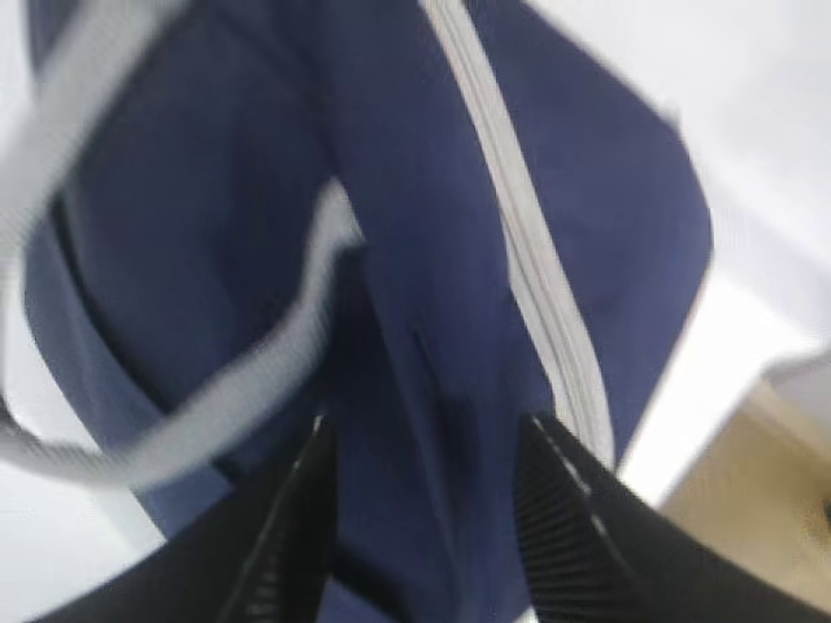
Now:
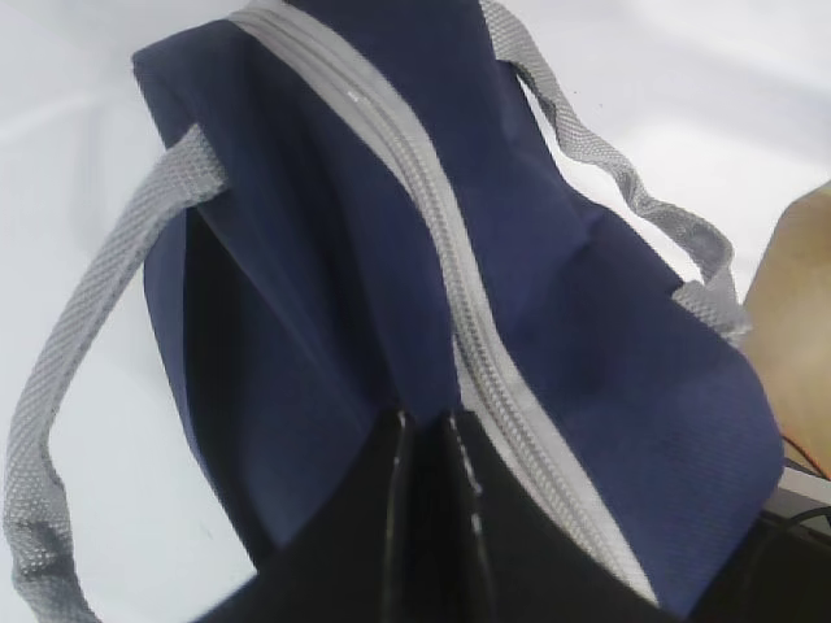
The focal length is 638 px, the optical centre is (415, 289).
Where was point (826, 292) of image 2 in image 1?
[770, 509]
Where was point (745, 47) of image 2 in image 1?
[768, 186]
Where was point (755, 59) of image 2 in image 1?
[774, 199]
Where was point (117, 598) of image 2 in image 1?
out of view
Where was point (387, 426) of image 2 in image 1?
on the gripper
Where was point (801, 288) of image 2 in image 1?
[748, 496]
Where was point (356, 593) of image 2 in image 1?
on the gripper
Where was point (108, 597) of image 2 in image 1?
out of view
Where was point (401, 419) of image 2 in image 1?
on the gripper
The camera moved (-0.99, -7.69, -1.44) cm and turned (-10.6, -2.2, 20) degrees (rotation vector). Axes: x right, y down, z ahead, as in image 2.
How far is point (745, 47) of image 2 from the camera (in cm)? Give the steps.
In image 1: (768, 186)
Lens distortion: small
With the camera's turn undone = (768, 186) rotated by (10.6, 2.2, -20) degrees = (742, -75)
Disparity in y = -75 - 47 = -122 px
Pixels from centre = -75 - 289 = -364 px
Depth = (focal length × move down - pixels from centre × move ahead) / disparity = (638 × (-7.69) - (-364) × (-1.44)) / (-122) = (-4906.22 - 524.16) / (-122) = -5430.38 / (-122) = 44.5 cm
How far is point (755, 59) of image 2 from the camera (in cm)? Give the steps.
In image 1: (774, 199)
Lens distortion: small
With the camera's turn undone = (774, 199) rotated by (10.6, 2.2, -20) degrees = (752, -63)
Disparity in y = -63 - 59 = -122 px
Pixels from centre = -63 - 289 = -352 px
Depth = (focal length × move down - pixels from centre × move ahead) / disparity = (638 × (-7.69) - (-352) × (-1.44)) / (-122) = (-4906.22 - 506.88) / (-122) = -5413.1 / (-122) = 44.4 cm
